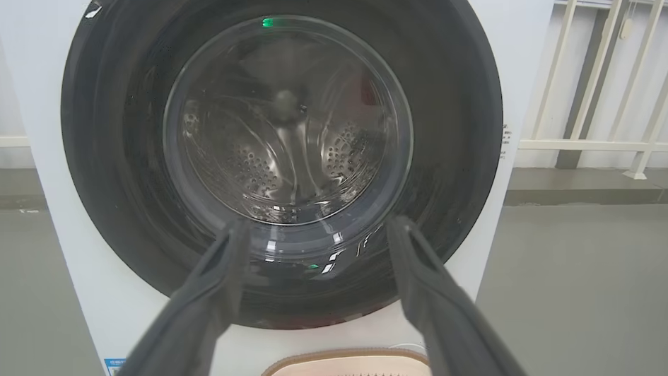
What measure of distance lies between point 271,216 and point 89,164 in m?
0.231

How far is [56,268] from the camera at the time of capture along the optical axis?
879 mm

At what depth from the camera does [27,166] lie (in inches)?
43.73

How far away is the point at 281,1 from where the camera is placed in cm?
33.3

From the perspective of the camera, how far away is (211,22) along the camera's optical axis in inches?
13.37

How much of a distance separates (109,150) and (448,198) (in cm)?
39.6

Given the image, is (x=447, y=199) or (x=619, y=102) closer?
(x=447, y=199)

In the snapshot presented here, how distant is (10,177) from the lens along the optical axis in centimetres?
111.1

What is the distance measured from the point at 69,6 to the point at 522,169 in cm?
165.1

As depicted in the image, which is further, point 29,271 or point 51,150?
point 29,271

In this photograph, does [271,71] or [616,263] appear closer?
[271,71]

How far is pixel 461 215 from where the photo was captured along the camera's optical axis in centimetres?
44.1

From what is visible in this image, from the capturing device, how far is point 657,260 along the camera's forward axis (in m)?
1.060

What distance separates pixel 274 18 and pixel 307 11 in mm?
35

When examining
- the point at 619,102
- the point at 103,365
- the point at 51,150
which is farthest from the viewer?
the point at 619,102

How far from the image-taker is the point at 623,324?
0.833m

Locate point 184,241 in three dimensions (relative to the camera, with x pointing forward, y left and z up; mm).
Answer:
(434, 189, -68)

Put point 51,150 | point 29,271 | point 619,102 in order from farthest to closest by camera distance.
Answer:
point 619,102
point 29,271
point 51,150

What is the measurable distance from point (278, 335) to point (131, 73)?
416mm

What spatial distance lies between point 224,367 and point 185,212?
0.921 feet

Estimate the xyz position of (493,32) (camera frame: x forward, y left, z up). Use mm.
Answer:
(391, -182, 178)

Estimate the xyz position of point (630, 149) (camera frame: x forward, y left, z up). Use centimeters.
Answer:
(137.1, -116.6, 15.1)

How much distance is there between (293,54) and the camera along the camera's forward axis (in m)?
0.383
